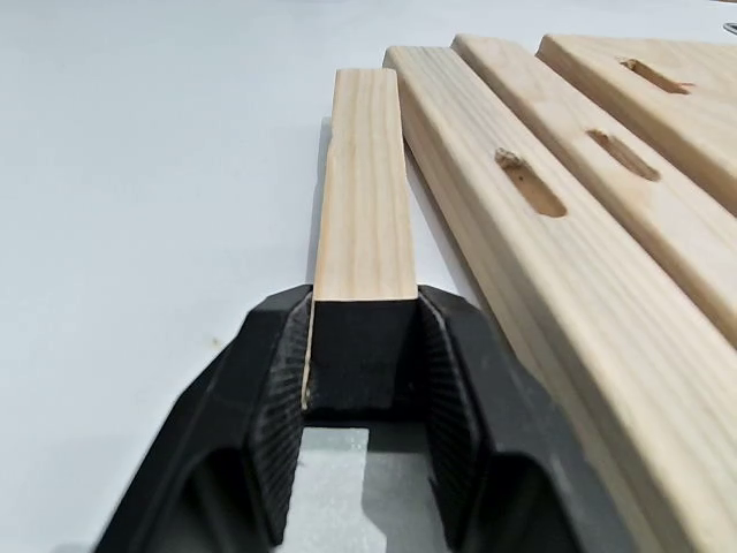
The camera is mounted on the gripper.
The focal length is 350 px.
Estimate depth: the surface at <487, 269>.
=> 10.9 cm
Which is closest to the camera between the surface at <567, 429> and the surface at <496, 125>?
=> The surface at <567, 429>
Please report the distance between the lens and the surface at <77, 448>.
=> 8.8 cm
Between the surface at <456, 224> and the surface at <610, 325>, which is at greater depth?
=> The surface at <456, 224>
